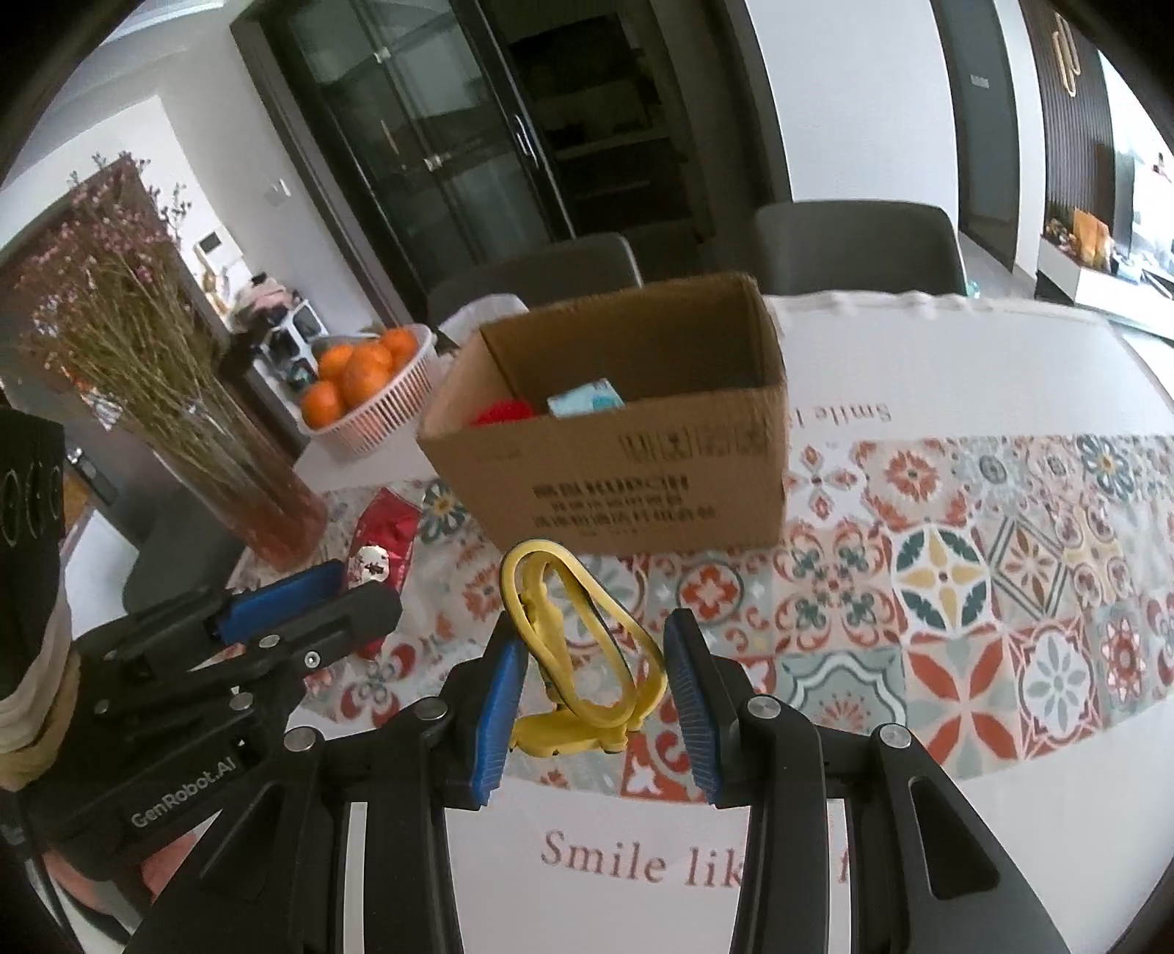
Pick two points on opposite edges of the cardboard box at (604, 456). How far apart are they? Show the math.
Real size ≈ 20.4 cm
Edge pixels: (594, 297), (611, 553)
Size in the image = √((611 − 594)² + (553 − 297)²) = 257 px
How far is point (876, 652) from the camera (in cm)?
24.6
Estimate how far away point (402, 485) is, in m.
0.516
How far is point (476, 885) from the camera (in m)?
0.219
